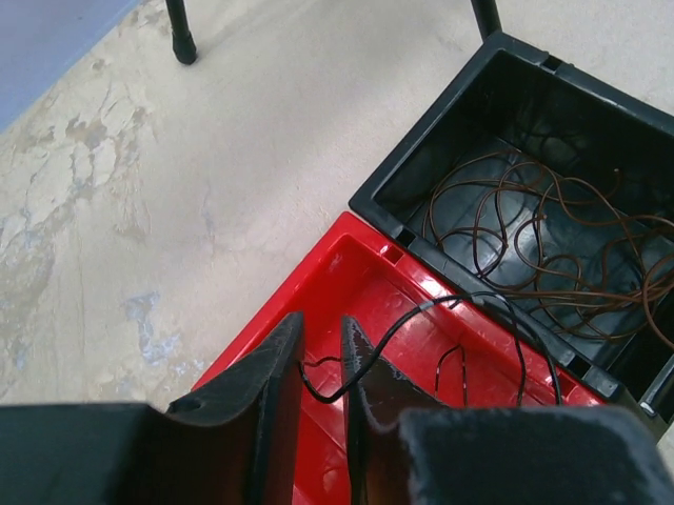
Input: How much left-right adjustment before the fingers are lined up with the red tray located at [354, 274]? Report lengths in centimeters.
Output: Right: 1.5 cm
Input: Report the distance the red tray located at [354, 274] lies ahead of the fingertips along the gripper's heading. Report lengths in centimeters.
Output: 6.9 cm
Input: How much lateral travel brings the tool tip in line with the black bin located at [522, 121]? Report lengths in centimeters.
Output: Right: 11.5 cm
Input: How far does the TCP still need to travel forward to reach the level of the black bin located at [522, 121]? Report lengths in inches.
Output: 5.4 in
